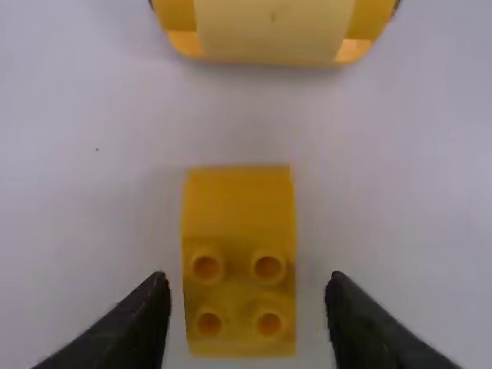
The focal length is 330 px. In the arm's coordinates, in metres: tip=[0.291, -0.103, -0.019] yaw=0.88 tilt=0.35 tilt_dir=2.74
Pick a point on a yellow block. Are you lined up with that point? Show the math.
Yellow block: pixel (238, 211)
Going straight down, the gripper lands at: (245, 290)
Offset right in the image ≈ -0.001 m
Offset up in the image ≈ 0.025 m
Image right, in the arm's axes = (cos(yaw), sin(yaw)) = (cos(0.88), sin(0.88)) = (0.637, 0.771)
Image up, in the arm's axes = (-sin(yaw), cos(yaw)) = (-0.771, 0.637)
Move = offset right * image right + offset up * image up = -0.001 * (0.637, 0.771) + 0.025 * (-0.771, 0.637) = (-0.020, 0.015) m
New position = tip + move = (0.291, -0.103) + (-0.020, 0.015) = (0.271, -0.088) m
Distance to move = sqrt((-0.020)^2 + 0.015^2) = 0.025 m
Lined up (within 0.02 m)? 0.025 >= 0.02, so no
